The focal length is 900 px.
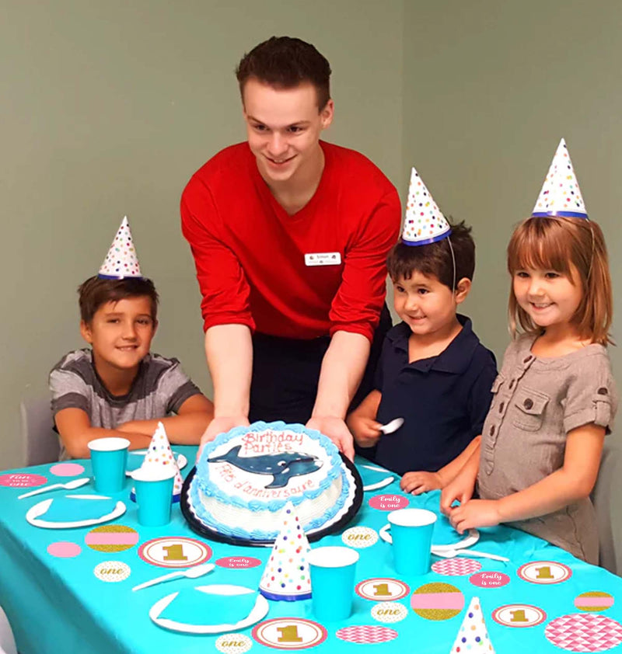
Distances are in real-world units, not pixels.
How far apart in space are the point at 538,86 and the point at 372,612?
2332 millimetres

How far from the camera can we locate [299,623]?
3.98ft

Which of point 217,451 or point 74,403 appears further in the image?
point 74,403

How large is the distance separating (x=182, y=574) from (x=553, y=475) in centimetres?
63

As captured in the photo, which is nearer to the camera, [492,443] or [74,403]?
[492,443]

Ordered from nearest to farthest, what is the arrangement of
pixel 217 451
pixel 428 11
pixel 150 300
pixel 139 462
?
pixel 217 451 → pixel 139 462 → pixel 150 300 → pixel 428 11

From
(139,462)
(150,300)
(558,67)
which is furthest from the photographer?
(558,67)

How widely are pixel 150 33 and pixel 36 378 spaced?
133 centimetres

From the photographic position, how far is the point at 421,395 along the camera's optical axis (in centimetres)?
201

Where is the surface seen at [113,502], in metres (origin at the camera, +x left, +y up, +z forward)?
(0.38, -0.33, 1.71)

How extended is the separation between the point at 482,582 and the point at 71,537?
27.5 inches

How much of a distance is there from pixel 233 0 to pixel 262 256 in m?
1.65

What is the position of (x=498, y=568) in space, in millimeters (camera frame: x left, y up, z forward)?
(-289, -373, 1384)

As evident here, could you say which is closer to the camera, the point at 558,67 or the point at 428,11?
the point at 558,67

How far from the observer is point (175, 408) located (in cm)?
245

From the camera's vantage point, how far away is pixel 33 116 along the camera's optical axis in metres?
3.14

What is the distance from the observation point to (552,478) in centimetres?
151

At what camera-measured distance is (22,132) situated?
10.3 ft

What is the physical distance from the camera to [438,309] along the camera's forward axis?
6.56 feet

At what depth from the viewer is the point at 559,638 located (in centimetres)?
116

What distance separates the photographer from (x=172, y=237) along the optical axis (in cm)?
344

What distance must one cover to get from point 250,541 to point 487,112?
7.58 feet

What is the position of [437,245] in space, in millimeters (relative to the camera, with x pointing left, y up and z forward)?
(-278, 179, 1980)
